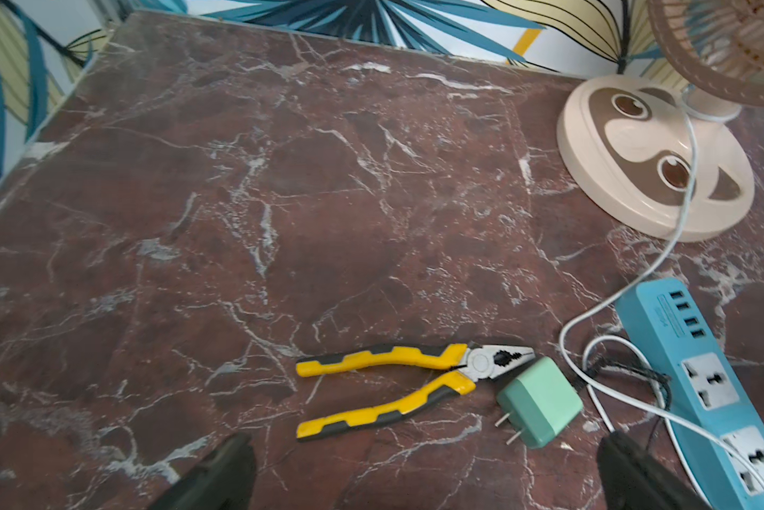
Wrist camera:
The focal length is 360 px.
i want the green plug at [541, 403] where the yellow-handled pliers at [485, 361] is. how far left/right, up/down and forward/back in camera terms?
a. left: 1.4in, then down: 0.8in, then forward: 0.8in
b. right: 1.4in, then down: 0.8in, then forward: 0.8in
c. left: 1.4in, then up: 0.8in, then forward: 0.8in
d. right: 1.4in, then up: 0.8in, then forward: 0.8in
c
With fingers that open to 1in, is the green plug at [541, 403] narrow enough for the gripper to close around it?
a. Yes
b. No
b
